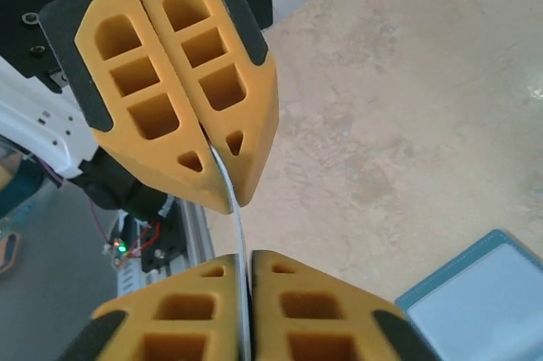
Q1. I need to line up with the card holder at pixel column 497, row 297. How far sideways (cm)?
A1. Compared with the fingertips, the card holder at pixel column 497, row 297 sits off to the side by 18.1 centimetres right.

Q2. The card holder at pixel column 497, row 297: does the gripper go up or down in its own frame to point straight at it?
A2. In the gripper frame, the vertical direction toward the card holder at pixel column 497, row 297 is down.

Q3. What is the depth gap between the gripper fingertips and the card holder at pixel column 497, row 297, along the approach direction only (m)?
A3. The remaining forward travel before the fingers are even with the card holder at pixel column 497, row 297 is 0.116 metres.

